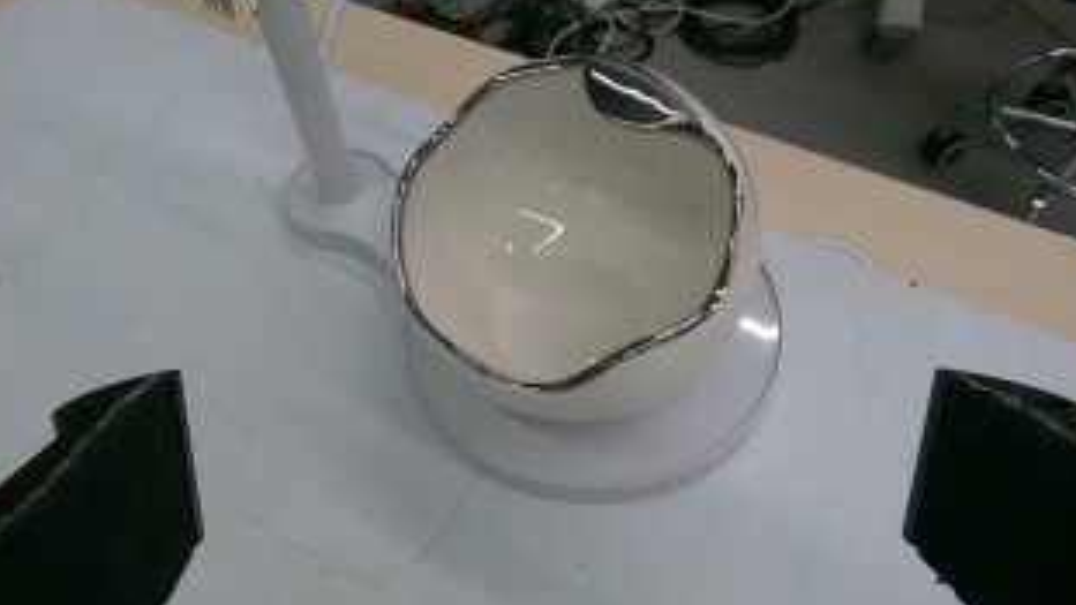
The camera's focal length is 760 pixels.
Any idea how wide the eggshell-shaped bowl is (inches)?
about 4.8 inches
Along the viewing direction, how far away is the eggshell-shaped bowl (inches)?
about 13.1 inches
